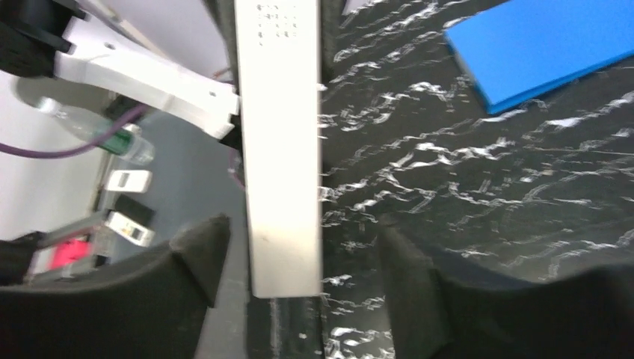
<question>How far apart are the jaw tips and the white remote @ (276,22)? Answer in a sentence.</question>
<answer>Measured from the fingertips, the white remote @ (276,22) is 8.2 cm away.</answer>
